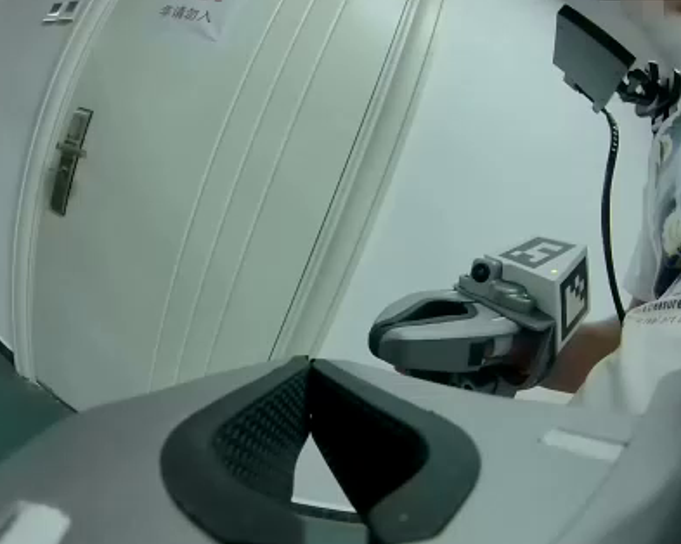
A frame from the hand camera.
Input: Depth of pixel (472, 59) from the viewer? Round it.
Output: 51 centimeters
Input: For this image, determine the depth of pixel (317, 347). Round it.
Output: 65 centimeters
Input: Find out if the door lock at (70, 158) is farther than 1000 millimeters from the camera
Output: No
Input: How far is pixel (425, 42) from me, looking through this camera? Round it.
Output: 50 centimeters
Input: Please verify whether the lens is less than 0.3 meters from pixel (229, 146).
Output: No
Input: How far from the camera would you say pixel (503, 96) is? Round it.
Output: 53 centimeters
